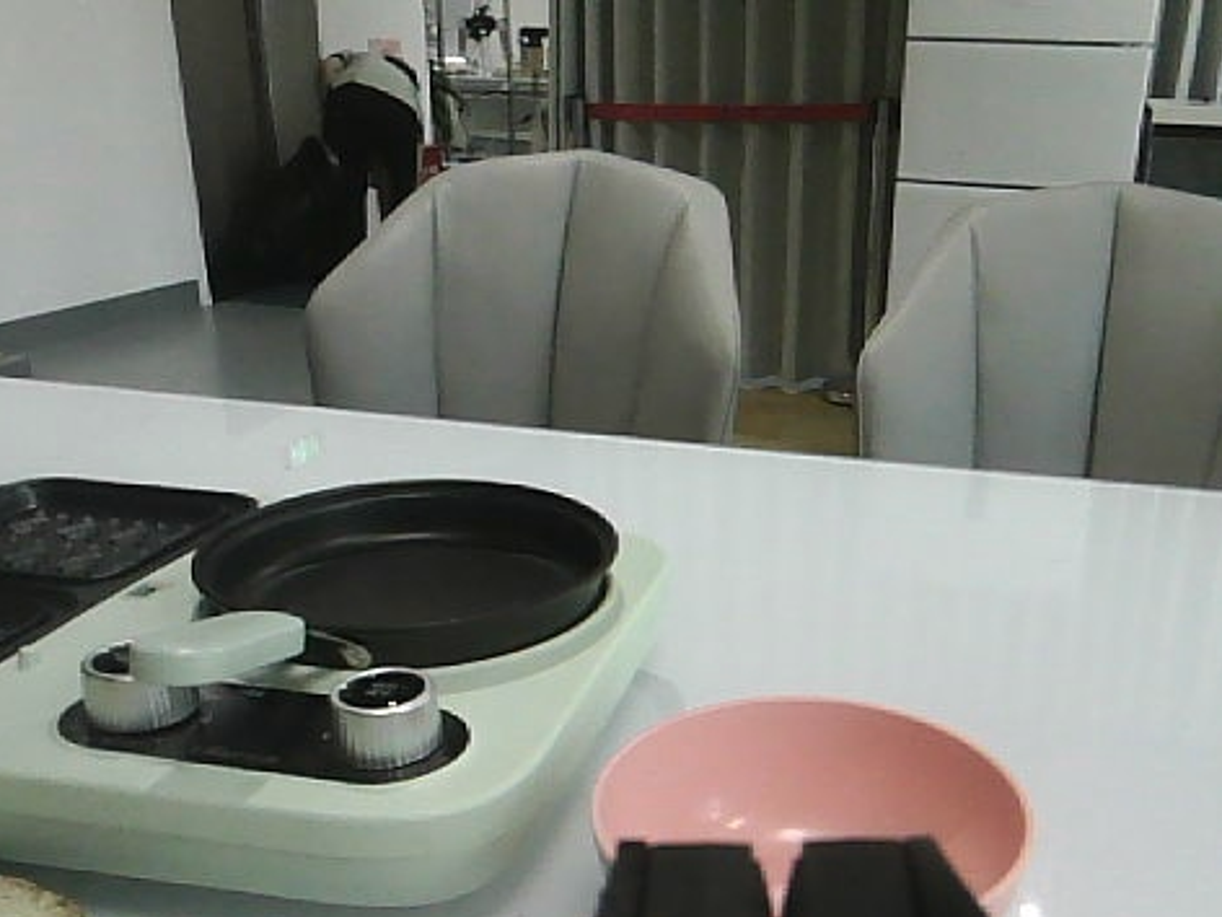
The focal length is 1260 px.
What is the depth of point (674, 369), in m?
1.302
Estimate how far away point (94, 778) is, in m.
0.386
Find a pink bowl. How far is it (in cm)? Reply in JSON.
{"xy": [775, 775], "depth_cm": 43.6}
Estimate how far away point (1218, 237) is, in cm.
126.2
